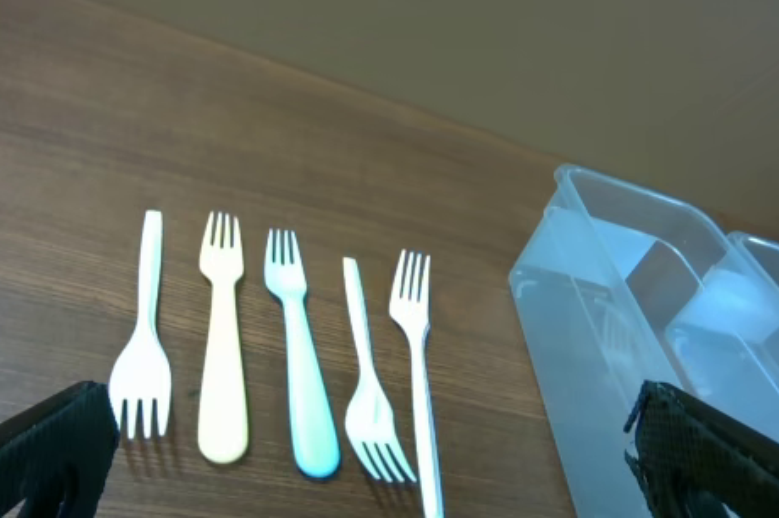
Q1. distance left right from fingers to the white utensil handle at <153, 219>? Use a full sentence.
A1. The left-right offset of the white utensil handle at <153, 219> with respect to the end effector is 14.1 cm left.

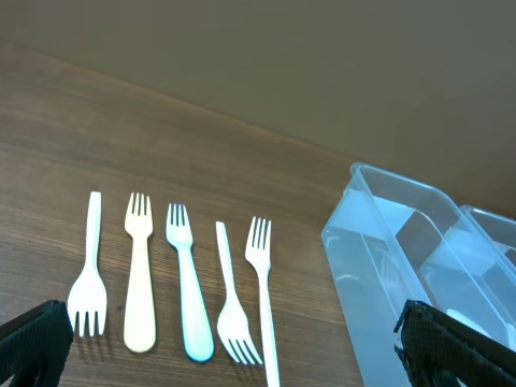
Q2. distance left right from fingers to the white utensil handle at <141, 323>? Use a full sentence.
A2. The left-right offset of the white utensil handle at <141, 323> with respect to the end effector is 7.1 cm left.

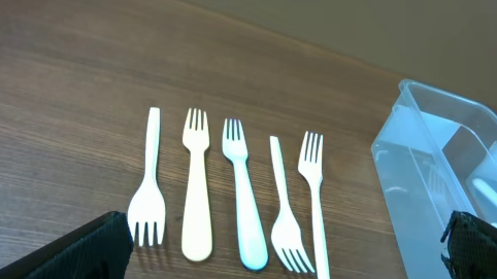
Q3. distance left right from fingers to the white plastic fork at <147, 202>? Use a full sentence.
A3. The left-right offset of the white plastic fork at <147, 202> with respect to the end effector is 11.1 cm left.

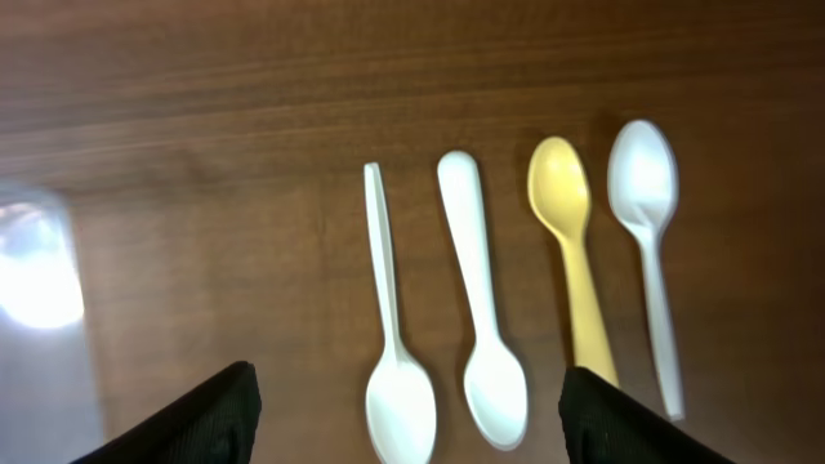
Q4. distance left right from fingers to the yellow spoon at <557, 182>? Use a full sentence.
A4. The left-right offset of the yellow spoon at <557, 182> with respect to the end effector is 8.0 cm right.

